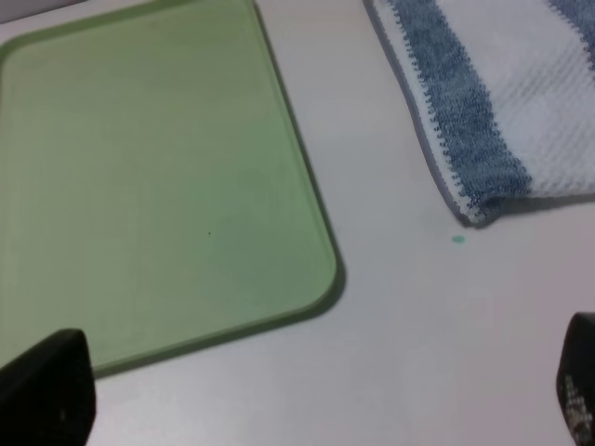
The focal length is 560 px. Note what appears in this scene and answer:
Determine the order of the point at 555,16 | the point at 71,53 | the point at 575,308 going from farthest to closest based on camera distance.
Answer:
the point at 71,53, the point at 555,16, the point at 575,308

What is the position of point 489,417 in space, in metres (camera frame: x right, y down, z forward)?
(0.114, 0.117, 0.335)

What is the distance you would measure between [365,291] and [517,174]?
0.133m

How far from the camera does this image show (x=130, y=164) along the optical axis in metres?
0.471

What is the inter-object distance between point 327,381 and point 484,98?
0.239m

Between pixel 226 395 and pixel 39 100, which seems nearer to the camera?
pixel 226 395

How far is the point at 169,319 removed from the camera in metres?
0.394

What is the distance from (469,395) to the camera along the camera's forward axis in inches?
13.49

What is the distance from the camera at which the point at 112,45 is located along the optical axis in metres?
0.553

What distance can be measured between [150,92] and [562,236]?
0.359 meters

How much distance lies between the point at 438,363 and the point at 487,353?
1.22 inches

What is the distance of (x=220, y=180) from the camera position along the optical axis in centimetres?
45.0

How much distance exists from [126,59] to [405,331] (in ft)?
1.197

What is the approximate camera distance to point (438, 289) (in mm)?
381

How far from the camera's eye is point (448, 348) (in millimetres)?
359

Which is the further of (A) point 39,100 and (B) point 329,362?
(A) point 39,100

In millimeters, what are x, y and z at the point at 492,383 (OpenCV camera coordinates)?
(119, 99, 345)

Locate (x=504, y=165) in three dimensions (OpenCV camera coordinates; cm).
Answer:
(14.7, -3.7, 40.1)

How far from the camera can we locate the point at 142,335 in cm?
39.1

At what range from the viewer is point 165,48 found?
1.769ft

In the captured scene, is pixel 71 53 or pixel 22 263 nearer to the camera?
pixel 22 263

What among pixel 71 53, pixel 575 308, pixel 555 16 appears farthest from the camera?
pixel 71 53

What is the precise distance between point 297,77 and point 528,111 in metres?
0.194
